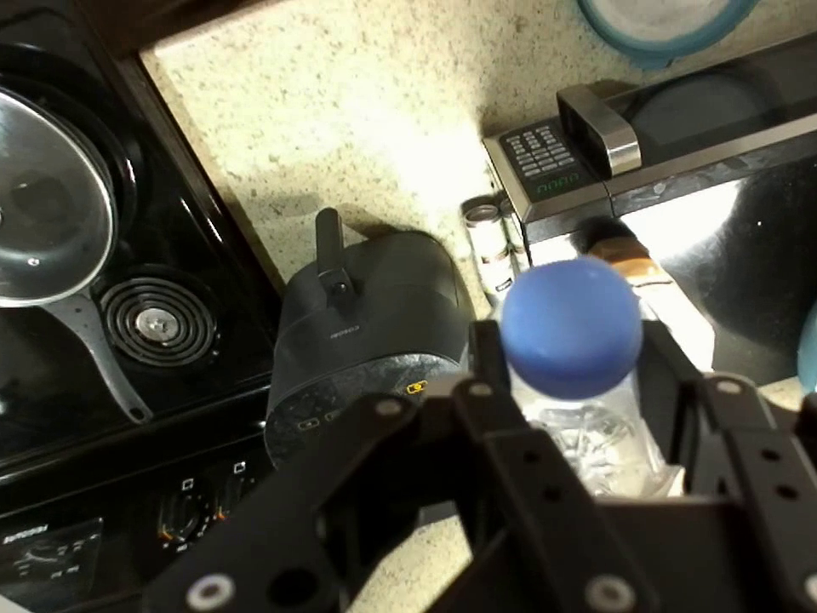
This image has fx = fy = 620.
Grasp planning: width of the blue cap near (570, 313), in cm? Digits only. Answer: 3.3
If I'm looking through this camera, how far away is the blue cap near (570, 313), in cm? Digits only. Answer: 14.5
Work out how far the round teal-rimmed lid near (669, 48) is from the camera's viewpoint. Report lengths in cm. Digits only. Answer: 80.0
